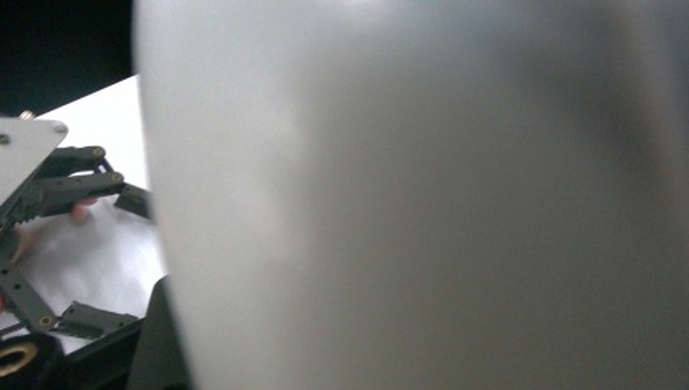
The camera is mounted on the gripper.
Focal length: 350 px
camera depth of the spot at pixel [132, 234]: 274 mm
the spot at pixel [96, 130] depth from viewpoint: 342 mm
the spot at pixel [36, 135] distance from lens: 181 mm
dist the spot at pixel [73, 179] to the spot at pixel [36, 135]: 58 mm
farthest of the spot at pixel [93, 189] and the spot at pixel [150, 233]: The spot at pixel [150, 233]
dist the spot at pixel [26, 309] to the spot at pixel [132, 234]: 92 mm
range to the spot at pixel [73, 179]: 232 mm
